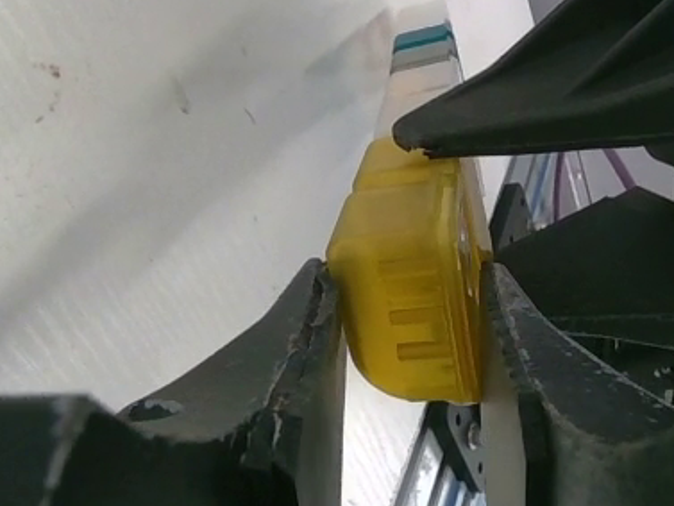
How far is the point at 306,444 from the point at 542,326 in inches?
1.62

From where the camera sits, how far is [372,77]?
308mm

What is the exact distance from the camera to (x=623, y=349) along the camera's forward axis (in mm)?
342

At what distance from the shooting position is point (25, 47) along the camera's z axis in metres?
0.164

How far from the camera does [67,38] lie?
17.3cm

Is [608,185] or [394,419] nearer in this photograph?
[394,419]

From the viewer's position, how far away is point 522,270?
0.567 feet

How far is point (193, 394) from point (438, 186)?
0.228 ft

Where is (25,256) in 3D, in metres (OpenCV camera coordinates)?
(-0.068, 0.000, 0.163)

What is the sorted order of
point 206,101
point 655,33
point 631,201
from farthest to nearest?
1. point 206,101
2. point 631,201
3. point 655,33

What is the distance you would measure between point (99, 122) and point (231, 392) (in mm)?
120

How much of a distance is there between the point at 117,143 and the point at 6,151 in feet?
0.101

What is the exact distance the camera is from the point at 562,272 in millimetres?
169

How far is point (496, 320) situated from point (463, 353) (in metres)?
0.024

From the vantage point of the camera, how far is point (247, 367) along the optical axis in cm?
9.1

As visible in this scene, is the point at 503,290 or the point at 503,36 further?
the point at 503,36

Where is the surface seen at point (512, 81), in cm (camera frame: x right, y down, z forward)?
(3.9, -3.8, 14.9)

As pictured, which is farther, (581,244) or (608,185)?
(608,185)

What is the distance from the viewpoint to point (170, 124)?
7.93 inches

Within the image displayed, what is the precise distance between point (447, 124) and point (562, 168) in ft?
1.564

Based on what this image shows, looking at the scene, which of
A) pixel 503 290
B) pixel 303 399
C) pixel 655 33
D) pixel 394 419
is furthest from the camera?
pixel 394 419

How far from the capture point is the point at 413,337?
0.129 meters

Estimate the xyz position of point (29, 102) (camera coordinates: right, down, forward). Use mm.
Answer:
(-69, -34, 164)
